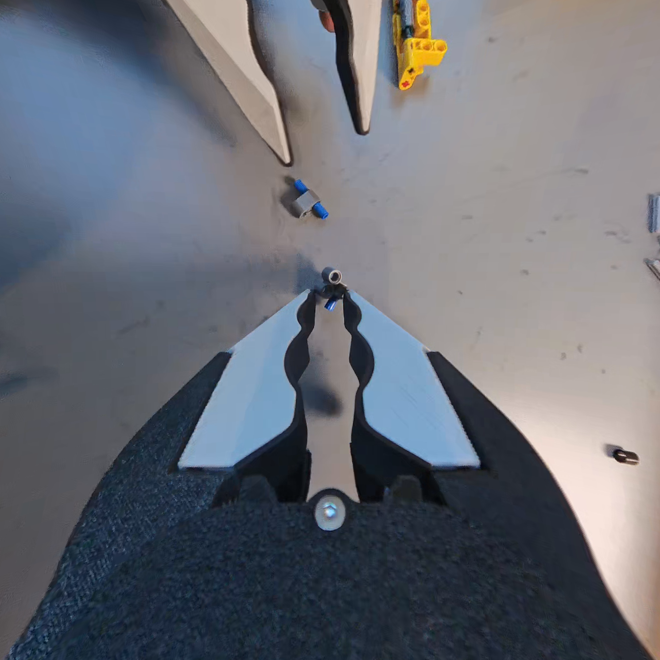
Depth-wise, the spot at (465, 126) exceeds the spot at (50, 196) by 23 mm.
Depth-wise, the spot at (555, 14) exceeds the spot at (185, 160) by 24 mm.
Of the spot at (591, 360) and the spot at (444, 456), the camera is closer to the spot at (444, 456).
The distance between the lens and the spot at (57, 104) is 149 mm.
From the spot at (555, 14) to the spot at (50, 196) it is 314 mm.
The spot at (444, 456) and the spot at (465, 126) sit about 191 mm from each other.
